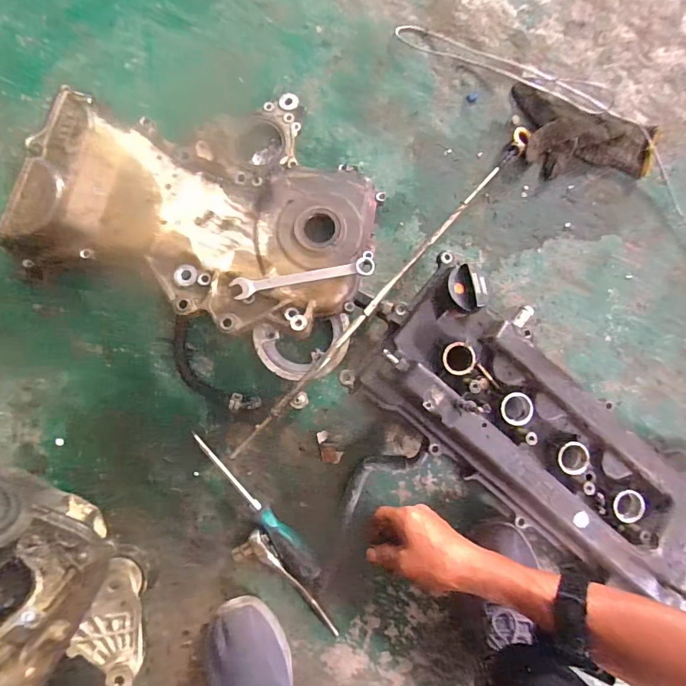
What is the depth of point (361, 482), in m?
0.519
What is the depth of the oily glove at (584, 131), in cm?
55.5
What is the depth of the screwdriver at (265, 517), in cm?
52.6
